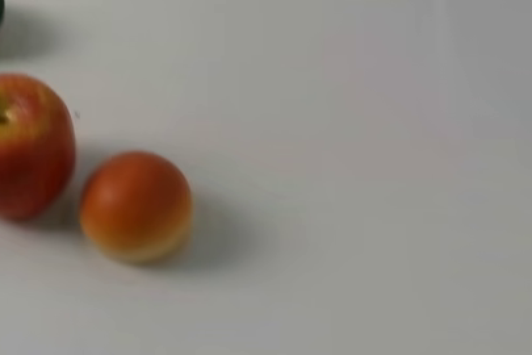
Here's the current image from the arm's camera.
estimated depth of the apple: 0.44 m
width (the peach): 0.06 m
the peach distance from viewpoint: 0.43 m
